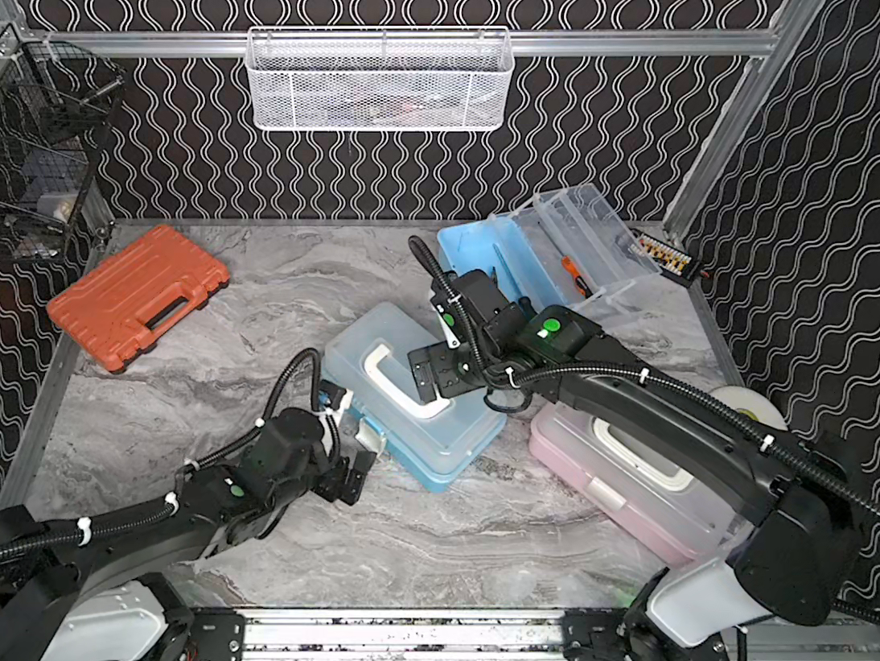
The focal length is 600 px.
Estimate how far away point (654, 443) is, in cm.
58.3
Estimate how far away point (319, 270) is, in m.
1.15
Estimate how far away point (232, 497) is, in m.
0.63
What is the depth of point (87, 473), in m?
0.90
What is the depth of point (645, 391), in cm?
50.4
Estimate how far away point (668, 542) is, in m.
0.77
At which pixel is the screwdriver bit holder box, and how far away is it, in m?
(660, 254), 1.151 m
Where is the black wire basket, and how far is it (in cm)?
(27, 198), 86.1 cm
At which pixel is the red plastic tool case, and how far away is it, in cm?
(134, 300), 104.0 cm
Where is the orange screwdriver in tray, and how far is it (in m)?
(570, 266), 1.028 m
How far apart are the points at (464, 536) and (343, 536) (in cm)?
17.2
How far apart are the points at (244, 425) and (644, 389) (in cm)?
62.9
